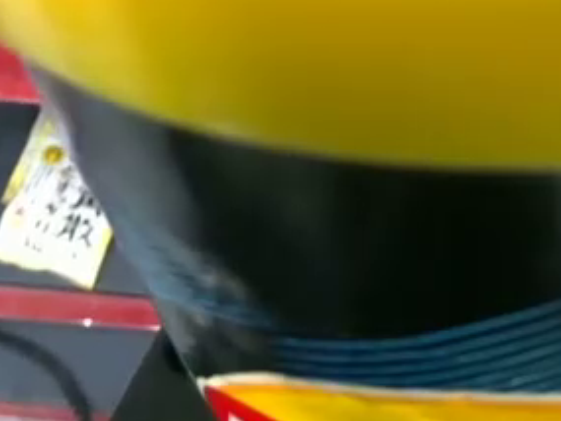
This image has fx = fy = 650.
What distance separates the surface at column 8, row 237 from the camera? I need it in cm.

73.8 cm

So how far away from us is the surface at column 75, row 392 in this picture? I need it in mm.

1073 mm

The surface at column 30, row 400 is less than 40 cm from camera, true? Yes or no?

no

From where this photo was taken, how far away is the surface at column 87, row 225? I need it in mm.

740 mm

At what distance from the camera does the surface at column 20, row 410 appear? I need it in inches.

42.0 in

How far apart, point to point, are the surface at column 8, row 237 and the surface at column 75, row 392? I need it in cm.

42.7 cm

